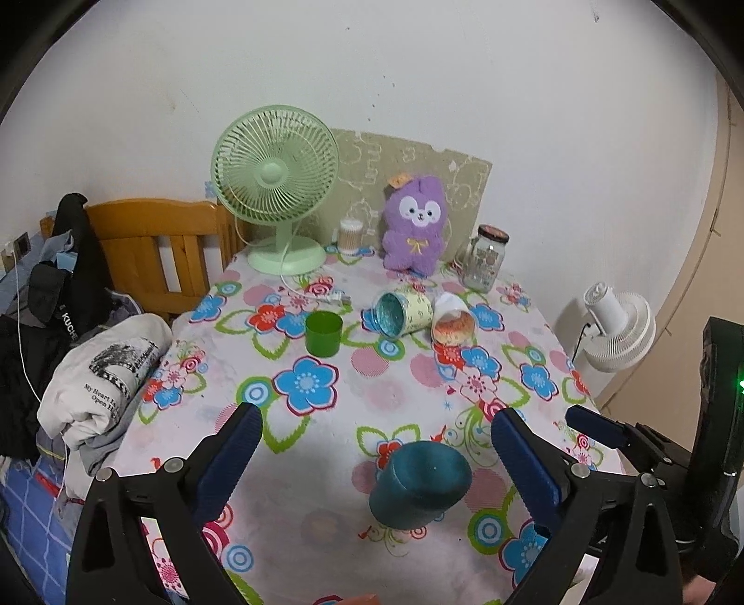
Putting the green desk fan and the dark teal cup at 424,477 in a lunchbox without changing their sideways order in the image, on which side does the dark teal cup at 424,477 end up: left or right? Answer: right
To give the dark teal cup at 424,477 more sideways clearance from the green desk fan, which way should the dark teal cup at 424,477 be slid in the image, left or right? Answer: right
Suppose the lens is sharp at the distance of the small green plastic cup at 324,326. Is the dark teal cup at 424,477 blurry from being behind the focus or in front of the focus? Answer: in front of the focus
